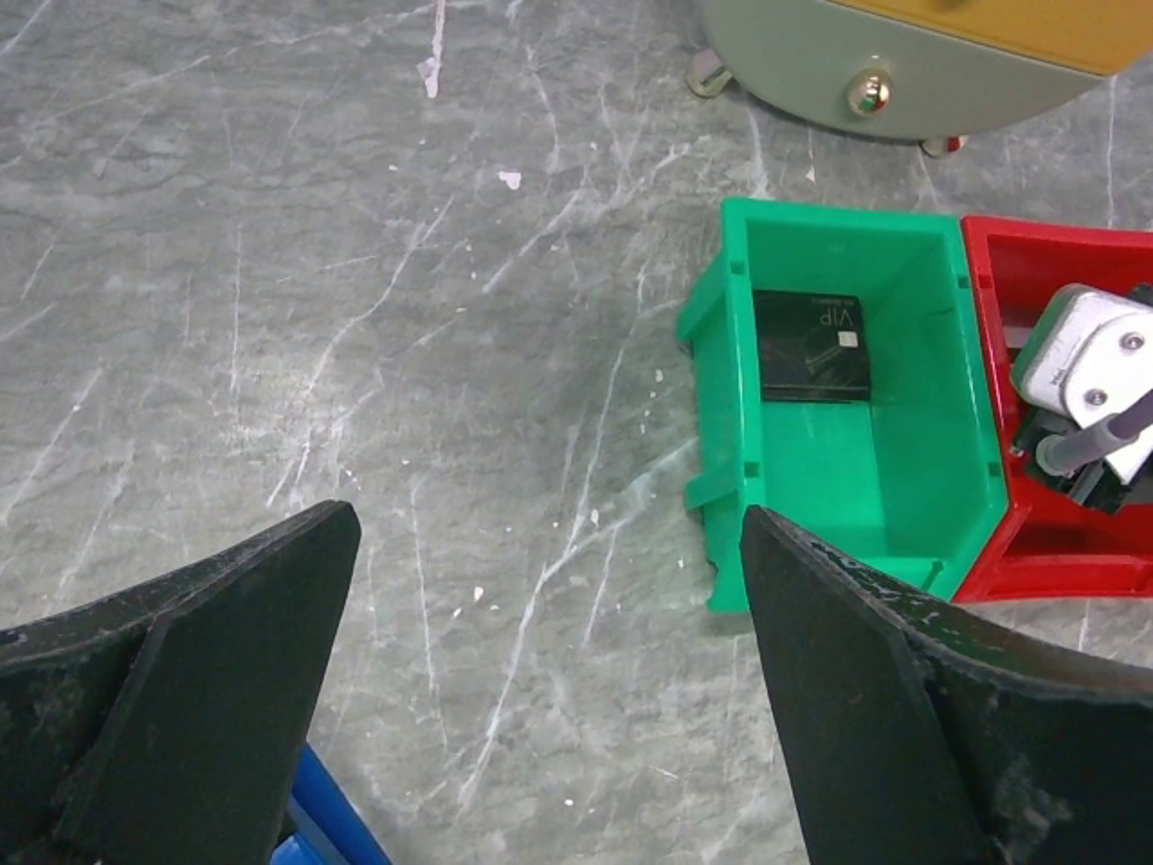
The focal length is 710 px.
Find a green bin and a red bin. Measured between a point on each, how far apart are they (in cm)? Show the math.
Green bin: pixel (894, 476), depth ≈ 36.9 cm
Red bin: pixel (1011, 262), depth ≈ 35.7 cm
Difference in the image plane ≈ 12.3 cm
Depth difference = 36.9 - 35.7 = 1.2 cm
Distance = √(difference in the image plane² + depth difference²) = √(12.3² + 1.2²) = 12.4 cm
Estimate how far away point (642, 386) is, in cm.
37.1
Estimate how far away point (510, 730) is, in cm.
32.1
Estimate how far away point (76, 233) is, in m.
0.343
